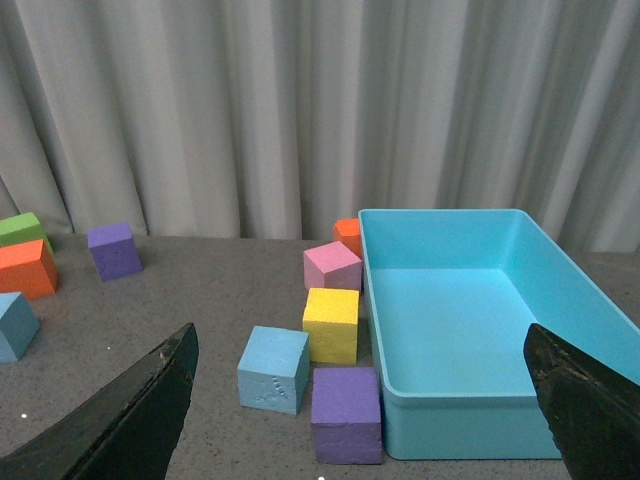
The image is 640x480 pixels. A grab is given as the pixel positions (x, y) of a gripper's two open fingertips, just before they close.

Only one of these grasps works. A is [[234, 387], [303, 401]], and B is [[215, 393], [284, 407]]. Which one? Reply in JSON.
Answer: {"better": "A", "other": "slips"}

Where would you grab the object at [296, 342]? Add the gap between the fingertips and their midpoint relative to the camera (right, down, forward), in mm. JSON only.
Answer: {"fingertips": [[234, 373], [318, 372]], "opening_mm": 88, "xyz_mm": [-46, 135, 418]}

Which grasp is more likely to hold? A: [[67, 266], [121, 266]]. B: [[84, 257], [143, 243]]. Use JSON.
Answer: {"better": "B", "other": "slips"}

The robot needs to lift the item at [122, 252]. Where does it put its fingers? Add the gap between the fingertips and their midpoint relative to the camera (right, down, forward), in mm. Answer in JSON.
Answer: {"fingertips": [[86, 258], [141, 244]], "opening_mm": 80, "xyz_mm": [-321, 9, 618]}

